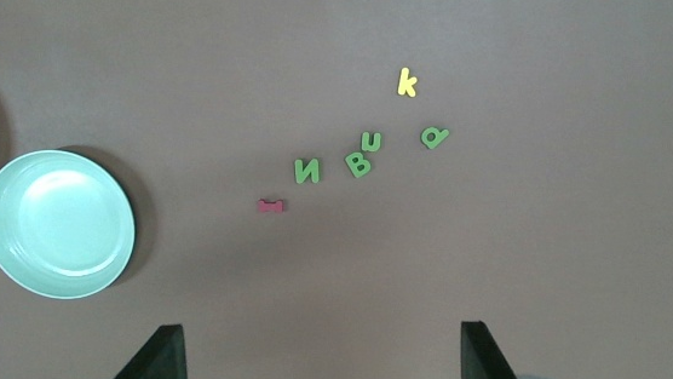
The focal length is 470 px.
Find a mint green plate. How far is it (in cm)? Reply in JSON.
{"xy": [57, 218], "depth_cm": 61.8}
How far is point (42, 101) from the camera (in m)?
0.599
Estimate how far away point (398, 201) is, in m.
0.611
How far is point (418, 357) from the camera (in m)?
0.646
